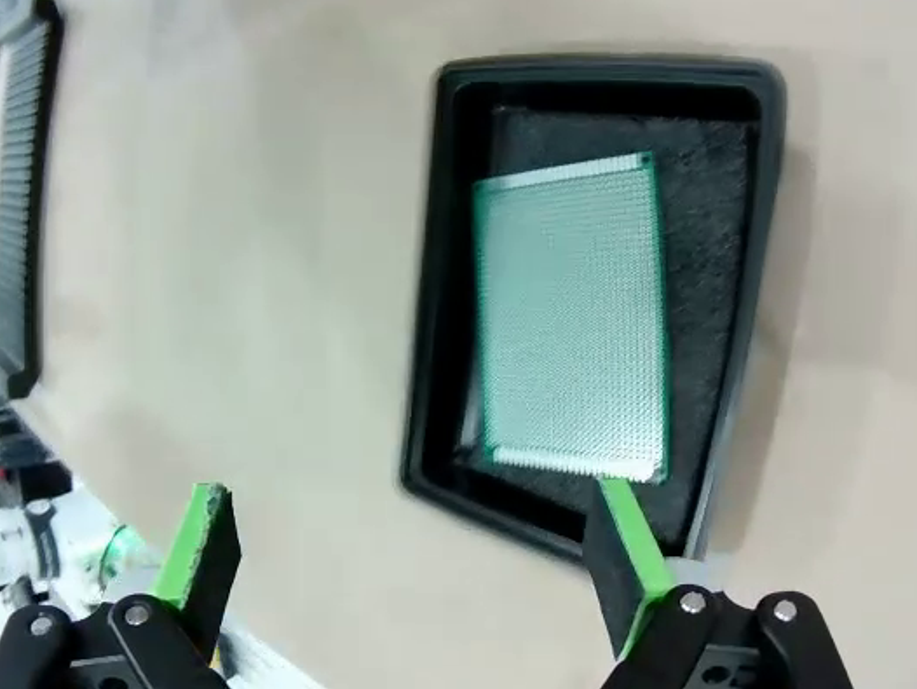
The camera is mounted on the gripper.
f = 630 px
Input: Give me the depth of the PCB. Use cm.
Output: Approximately 23.8 cm
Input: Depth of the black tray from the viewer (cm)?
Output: Approximately 26.0 cm
